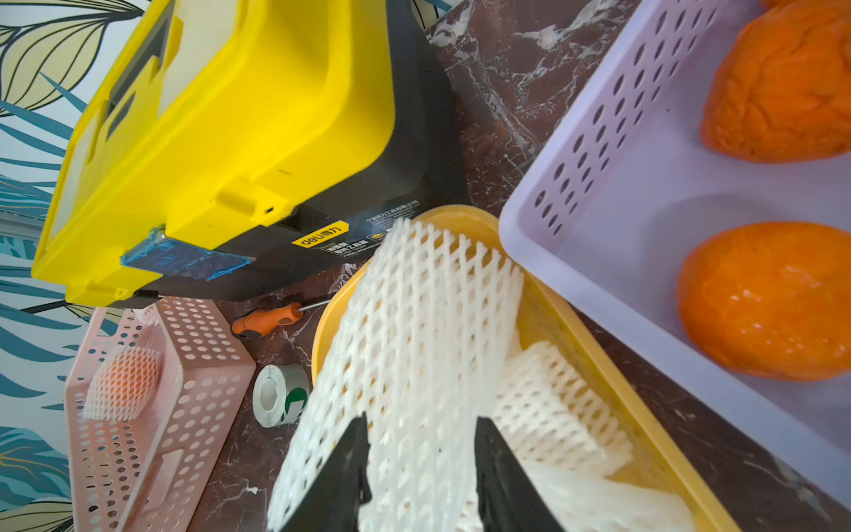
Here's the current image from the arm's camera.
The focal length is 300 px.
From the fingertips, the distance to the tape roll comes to 237mm.
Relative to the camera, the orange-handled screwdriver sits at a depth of 327mm.
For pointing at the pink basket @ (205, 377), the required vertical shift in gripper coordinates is down.
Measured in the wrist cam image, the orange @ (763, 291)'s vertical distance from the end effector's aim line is 26mm up.
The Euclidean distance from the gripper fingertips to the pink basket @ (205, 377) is 304mm.
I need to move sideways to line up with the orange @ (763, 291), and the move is 134mm to the right.
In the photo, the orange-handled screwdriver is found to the left of the gripper.
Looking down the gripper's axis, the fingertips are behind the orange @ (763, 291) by 38mm.
